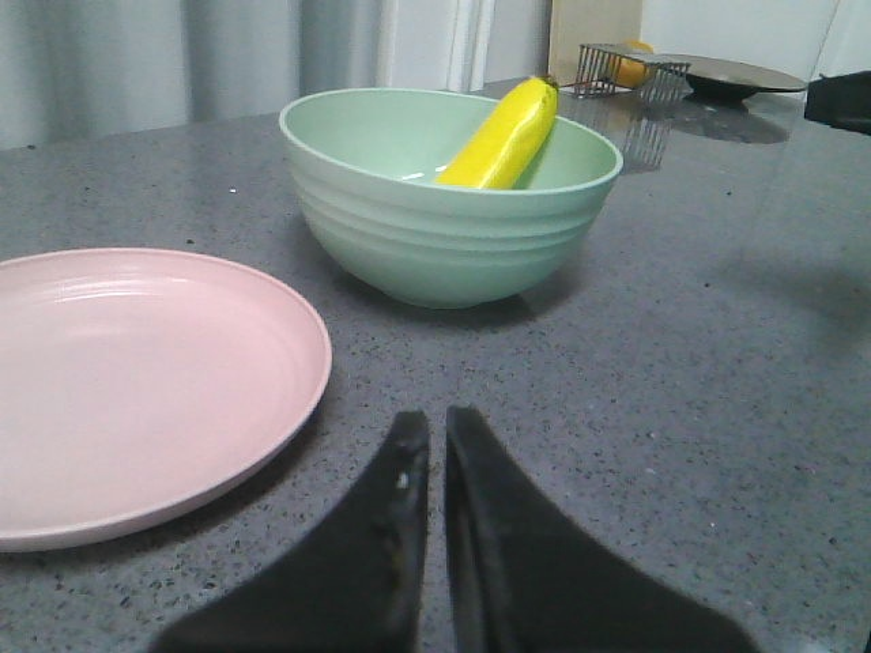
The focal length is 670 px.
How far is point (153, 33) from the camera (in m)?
0.610
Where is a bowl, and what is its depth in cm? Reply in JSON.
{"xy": [437, 245], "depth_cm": 32.2}
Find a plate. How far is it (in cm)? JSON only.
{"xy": [161, 370], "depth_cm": 31.6}
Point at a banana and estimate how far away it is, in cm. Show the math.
Location: (504, 146)
Edges: (485, 123), (530, 160)
Size in the image = sqrt((530 - 485)**2 + (160 - 123)**2) = 58 px
True size ~ 3.9 cm
Distance = focal length * true size / size in the image = 670 * 3.9 / 58 = 45.1 cm
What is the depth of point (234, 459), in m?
0.269
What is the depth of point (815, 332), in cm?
44.9
